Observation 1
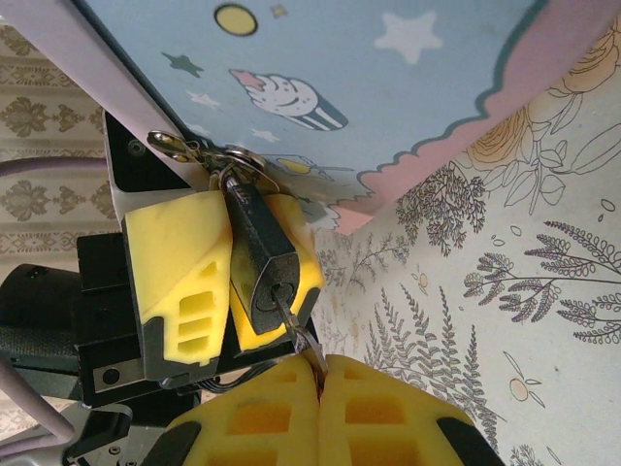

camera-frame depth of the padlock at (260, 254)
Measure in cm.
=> 9.0
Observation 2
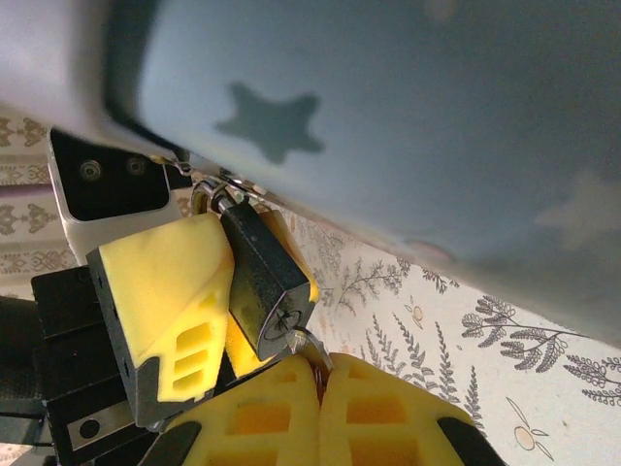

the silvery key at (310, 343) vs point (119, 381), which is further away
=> point (119, 381)
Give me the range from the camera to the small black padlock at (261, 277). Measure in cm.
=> 8.7
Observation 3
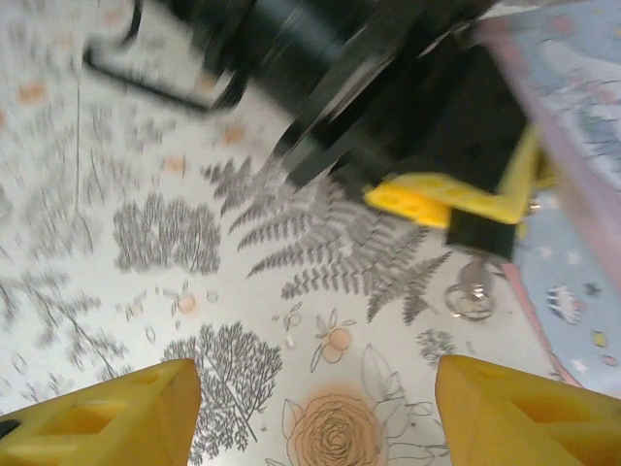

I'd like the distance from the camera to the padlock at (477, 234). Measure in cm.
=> 15.6
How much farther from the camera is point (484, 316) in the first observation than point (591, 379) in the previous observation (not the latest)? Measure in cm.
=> 4.5
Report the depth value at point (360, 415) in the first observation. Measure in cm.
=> 7.2
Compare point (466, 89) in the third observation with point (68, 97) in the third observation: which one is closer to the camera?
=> point (466, 89) in the third observation
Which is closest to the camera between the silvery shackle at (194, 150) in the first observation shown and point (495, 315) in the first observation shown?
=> silvery shackle at (194, 150) in the first observation shown
